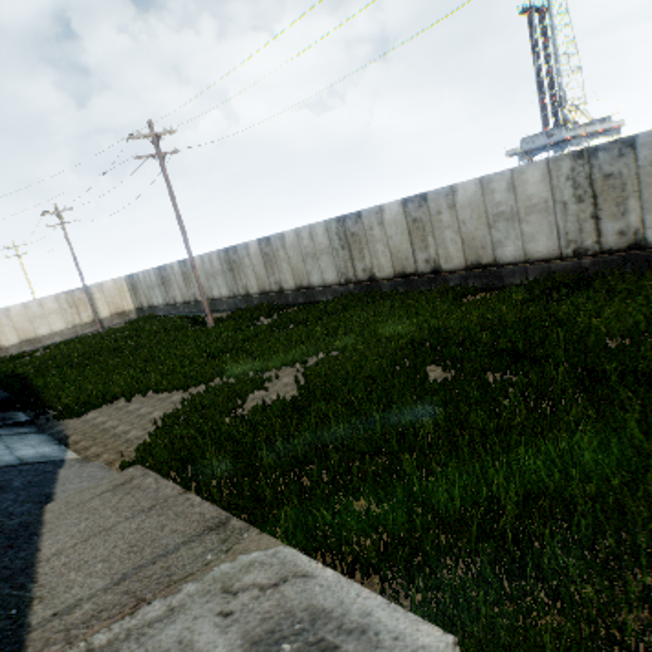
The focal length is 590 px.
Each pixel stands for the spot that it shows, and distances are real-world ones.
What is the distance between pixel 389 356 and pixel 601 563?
9.21 m

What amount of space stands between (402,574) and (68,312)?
1857 inches

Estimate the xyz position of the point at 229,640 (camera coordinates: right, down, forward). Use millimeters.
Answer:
(-776, 2528, 4443)

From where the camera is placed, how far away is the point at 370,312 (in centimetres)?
2049

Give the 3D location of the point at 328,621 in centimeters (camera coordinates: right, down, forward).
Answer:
(2, 233, 438)

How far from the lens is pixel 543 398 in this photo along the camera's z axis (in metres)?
9.55

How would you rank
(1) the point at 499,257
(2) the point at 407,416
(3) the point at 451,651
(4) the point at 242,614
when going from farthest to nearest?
(1) the point at 499,257 > (2) the point at 407,416 > (4) the point at 242,614 > (3) the point at 451,651

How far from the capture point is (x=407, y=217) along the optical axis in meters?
22.6

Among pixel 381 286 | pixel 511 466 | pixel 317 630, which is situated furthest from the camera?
pixel 381 286

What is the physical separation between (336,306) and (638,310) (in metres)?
13.0

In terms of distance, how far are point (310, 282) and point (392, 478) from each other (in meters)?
21.4

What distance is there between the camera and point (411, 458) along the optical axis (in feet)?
27.0

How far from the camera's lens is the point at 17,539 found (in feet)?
24.8

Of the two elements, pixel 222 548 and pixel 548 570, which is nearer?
pixel 548 570

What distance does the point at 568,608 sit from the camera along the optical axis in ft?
15.1

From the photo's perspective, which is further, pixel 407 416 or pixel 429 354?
pixel 429 354

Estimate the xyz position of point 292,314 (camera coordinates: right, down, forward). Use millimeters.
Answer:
(-1513, -403, 25805)

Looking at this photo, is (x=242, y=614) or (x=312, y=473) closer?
(x=242, y=614)

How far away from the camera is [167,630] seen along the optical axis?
15.6ft

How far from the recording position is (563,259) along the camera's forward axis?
1810 centimetres

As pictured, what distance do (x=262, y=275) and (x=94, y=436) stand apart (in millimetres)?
18485

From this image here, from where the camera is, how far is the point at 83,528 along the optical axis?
7.37 m

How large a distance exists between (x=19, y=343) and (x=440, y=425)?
44.5 metres
